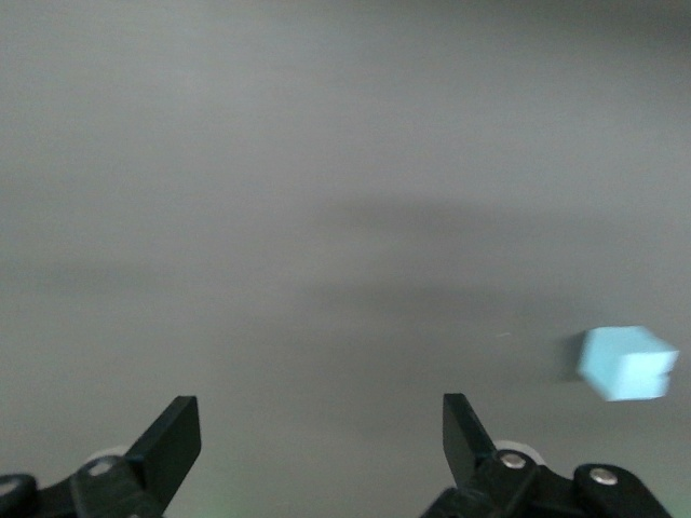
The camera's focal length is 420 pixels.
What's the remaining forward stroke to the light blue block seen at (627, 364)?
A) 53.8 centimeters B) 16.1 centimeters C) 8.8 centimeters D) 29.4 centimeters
D
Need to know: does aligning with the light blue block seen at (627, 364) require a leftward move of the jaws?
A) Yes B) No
B
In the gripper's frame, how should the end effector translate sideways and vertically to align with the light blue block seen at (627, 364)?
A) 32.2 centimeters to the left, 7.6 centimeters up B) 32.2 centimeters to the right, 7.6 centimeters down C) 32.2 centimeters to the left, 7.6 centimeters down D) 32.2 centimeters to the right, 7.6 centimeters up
B
